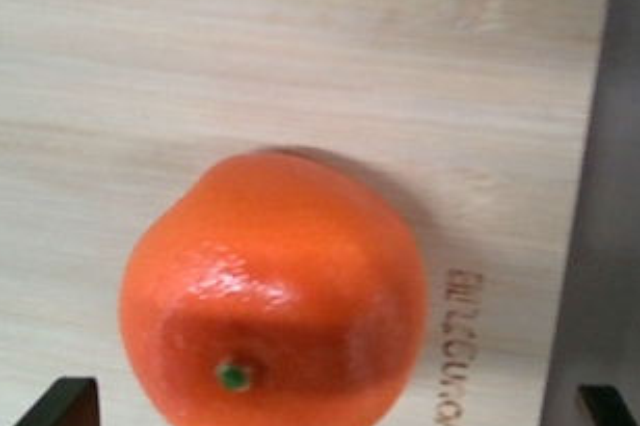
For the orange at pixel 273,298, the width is 73 millimeters.
